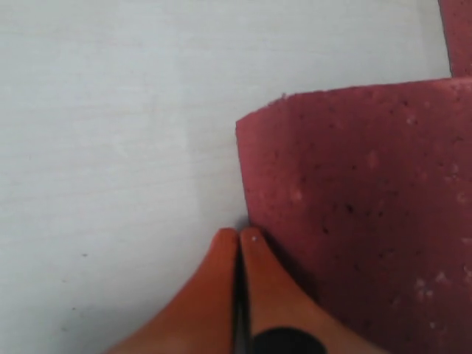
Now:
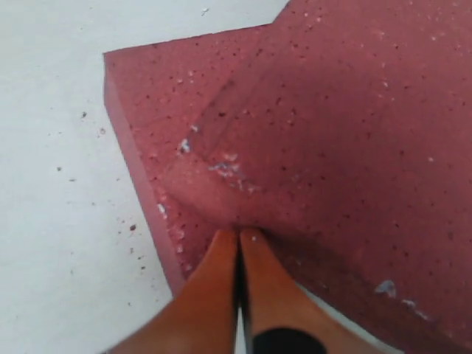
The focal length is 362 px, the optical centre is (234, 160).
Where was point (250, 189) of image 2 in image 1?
moved
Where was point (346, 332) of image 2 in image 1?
on the gripper
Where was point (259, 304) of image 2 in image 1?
on the gripper
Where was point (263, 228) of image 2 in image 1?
moved
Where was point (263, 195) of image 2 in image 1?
moved
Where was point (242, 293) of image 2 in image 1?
on the gripper
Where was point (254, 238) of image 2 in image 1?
on the gripper
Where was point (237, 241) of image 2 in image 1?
on the gripper
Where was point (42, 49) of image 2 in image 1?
out of view
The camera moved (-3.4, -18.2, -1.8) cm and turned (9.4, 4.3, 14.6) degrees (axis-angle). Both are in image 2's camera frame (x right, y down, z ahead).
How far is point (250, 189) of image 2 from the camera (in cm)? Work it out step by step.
Match in image 1: it moved, so can't triangulate
Depth ~ 11.2 cm
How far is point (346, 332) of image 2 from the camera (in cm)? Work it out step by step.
Match in image 1: it moves with the camera, so can't triangulate
Depth ~ 6.4 cm
